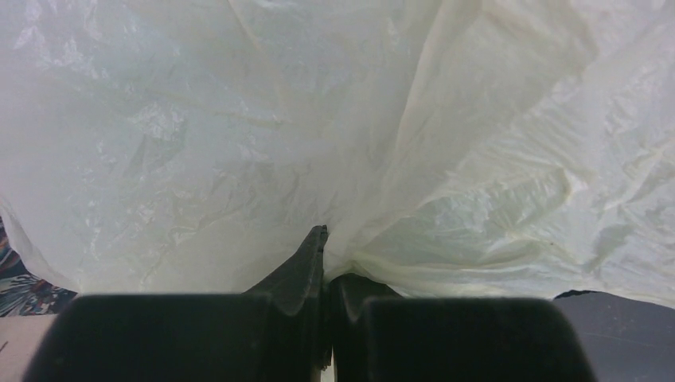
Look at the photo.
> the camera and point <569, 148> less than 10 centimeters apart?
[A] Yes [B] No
[B]
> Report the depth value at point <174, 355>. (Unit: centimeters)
3.0 centimeters.
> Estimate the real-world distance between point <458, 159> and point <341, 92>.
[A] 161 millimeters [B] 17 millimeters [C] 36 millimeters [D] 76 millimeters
[D]
